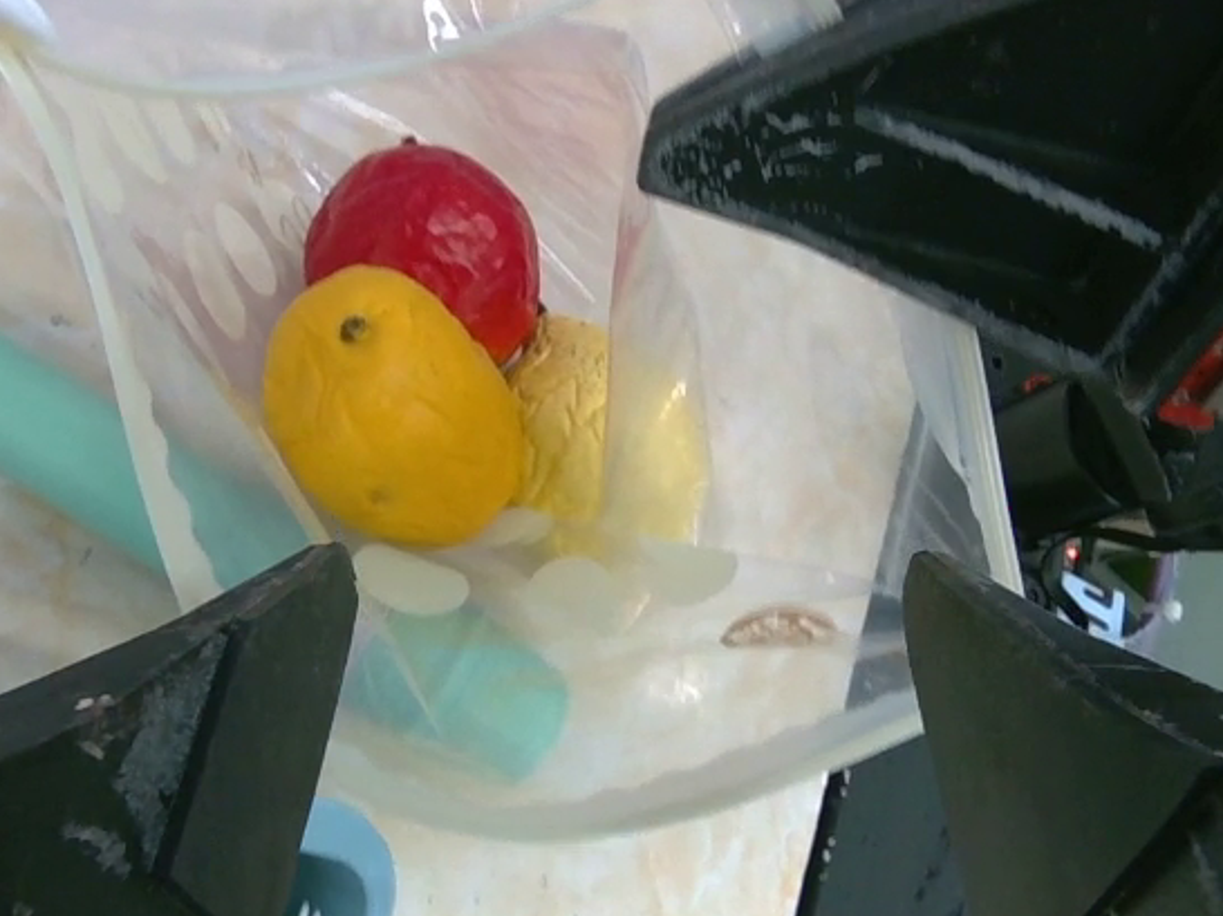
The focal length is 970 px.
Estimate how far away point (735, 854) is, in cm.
33.6
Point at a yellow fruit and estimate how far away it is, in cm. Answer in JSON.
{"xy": [390, 408], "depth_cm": 22.7}
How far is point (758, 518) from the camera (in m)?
0.380
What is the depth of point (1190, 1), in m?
0.119
